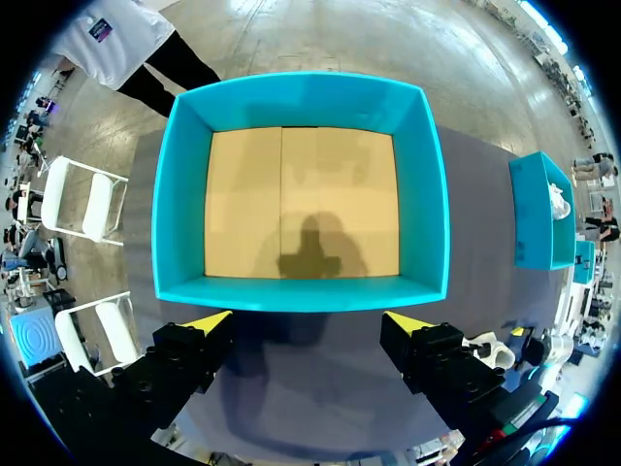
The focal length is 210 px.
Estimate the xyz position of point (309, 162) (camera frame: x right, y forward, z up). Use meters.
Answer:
(0.000, 0.343, 0.132)

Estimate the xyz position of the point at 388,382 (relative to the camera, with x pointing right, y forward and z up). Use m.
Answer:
(0.176, 0.347, -0.319)

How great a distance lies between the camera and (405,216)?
1.048 ft

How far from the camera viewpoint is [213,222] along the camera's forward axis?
34.2cm

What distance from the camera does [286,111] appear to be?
29.4 centimetres

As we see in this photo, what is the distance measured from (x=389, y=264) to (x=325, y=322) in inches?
6.08

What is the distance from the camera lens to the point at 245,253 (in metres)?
0.342

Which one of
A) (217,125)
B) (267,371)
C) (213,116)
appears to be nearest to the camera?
(213,116)

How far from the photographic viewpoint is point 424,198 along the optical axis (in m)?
0.255

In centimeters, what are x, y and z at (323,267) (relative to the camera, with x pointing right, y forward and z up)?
(2.5, 34.2, -5.0)

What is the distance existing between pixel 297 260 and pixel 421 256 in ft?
0.651

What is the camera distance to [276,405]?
0.346 meters

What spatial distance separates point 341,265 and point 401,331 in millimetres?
256

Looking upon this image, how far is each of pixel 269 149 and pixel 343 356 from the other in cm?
41.3

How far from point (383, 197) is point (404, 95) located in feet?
0.598

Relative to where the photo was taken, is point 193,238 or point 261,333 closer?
point 193,238

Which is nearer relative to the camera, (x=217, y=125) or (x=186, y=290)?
(x=186, y=290)

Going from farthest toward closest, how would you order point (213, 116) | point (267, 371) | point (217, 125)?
1. point (267, 371)
2. point (217, 125)
3. point (213, 116)

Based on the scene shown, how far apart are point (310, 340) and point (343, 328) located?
6.5 centimetres

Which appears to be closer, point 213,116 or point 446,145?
point 213,116

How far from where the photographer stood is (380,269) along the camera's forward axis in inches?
13.44

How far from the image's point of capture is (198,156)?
30.3 centimetres

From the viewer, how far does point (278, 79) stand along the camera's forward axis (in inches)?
8.57
